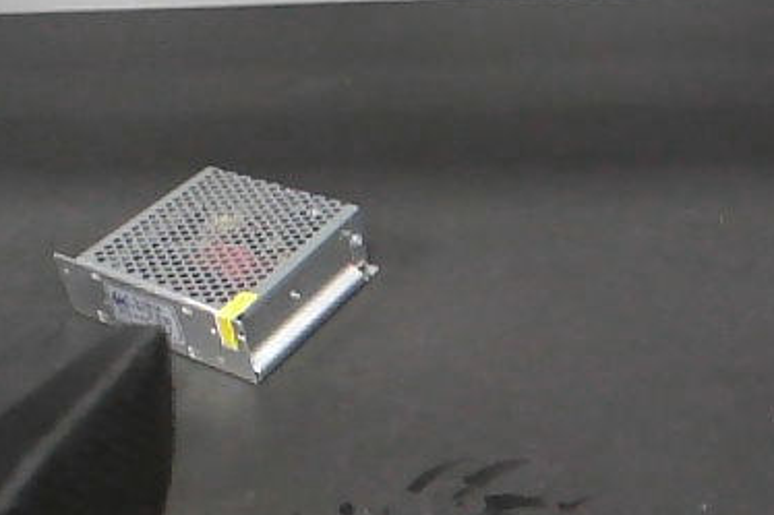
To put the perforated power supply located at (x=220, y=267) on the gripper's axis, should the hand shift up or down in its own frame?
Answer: It's down in the gripper's frame.
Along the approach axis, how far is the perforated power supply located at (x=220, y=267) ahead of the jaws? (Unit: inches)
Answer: Something like 13.8 inches.
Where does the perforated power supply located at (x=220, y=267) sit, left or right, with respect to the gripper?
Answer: Pretty sure it's left.
